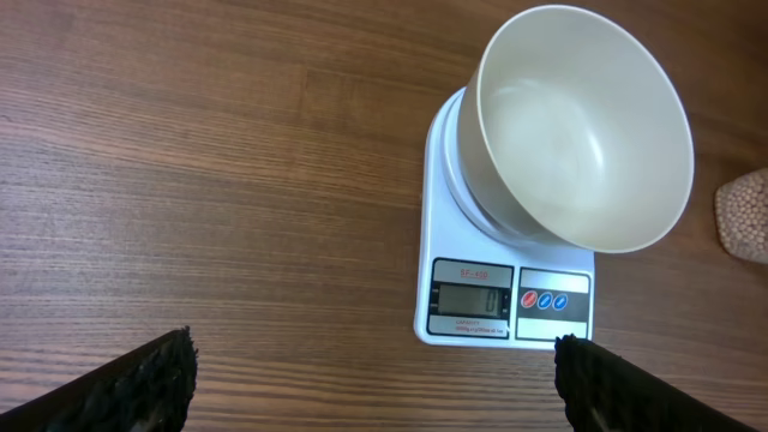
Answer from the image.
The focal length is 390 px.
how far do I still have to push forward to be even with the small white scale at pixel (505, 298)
16.7 centimetres.

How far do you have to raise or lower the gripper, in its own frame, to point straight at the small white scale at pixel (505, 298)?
11.2 centimetres down.

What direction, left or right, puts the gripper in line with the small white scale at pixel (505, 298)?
Right.

